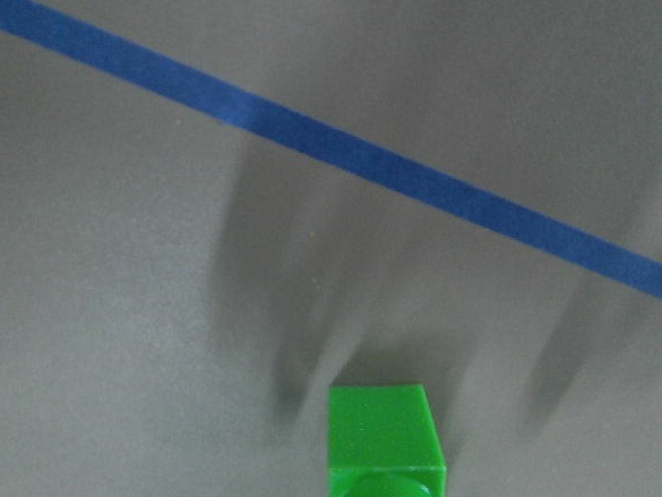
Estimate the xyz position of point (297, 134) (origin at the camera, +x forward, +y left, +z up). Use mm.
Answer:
(151, 10, 33)

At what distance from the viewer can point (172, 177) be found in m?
0.15

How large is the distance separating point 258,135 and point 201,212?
29mm

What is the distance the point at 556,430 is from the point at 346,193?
4.52 inches

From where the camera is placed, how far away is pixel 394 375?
177 mm

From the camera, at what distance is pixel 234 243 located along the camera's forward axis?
0.16 m

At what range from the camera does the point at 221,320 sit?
16.9 centimetres

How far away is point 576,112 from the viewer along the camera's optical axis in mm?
151

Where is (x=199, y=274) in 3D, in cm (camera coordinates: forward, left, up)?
(16.4, 4.1, -0.8)

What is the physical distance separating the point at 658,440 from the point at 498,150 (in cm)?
12.6

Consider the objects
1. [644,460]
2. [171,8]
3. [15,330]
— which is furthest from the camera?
[644,460]

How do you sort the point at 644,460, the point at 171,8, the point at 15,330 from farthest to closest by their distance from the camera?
the point at 644,460, the point at 15,330, the point at 171,8

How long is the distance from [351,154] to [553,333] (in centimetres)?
9.0

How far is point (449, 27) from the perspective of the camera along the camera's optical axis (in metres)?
0.14

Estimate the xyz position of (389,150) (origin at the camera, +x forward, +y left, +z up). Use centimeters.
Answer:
(15.3, -1.7, 2.9)

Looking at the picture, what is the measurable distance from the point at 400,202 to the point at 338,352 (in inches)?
2.14

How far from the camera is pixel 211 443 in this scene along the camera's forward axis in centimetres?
18.4

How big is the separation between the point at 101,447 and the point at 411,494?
0.11 m

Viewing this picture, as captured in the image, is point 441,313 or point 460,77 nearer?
point 460,77

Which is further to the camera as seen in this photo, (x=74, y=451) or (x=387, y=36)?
(x=74, y=451)

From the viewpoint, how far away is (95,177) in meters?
0.15

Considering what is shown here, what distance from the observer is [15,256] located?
162 millimetres

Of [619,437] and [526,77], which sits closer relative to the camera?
[526,77]
